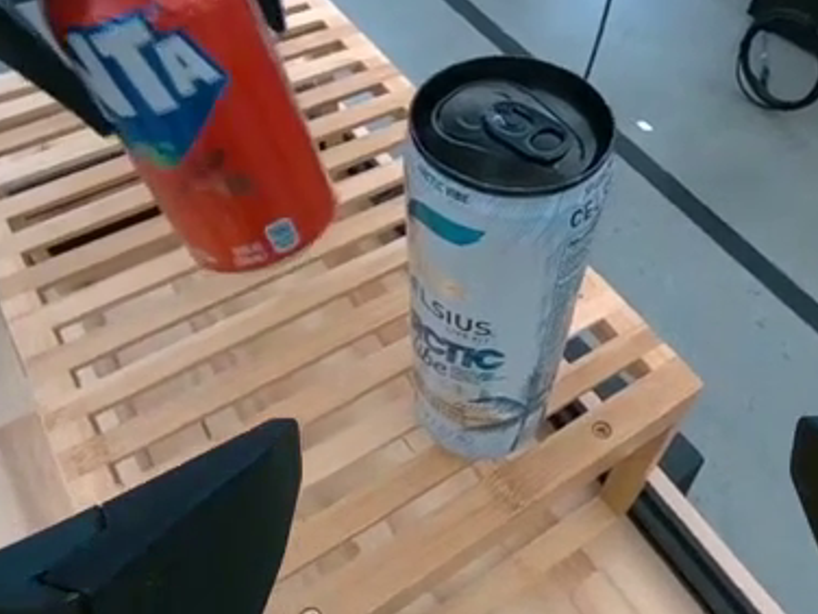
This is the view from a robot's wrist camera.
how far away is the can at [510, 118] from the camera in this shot ~18.7 centimeters
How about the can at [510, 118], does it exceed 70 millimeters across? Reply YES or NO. NO
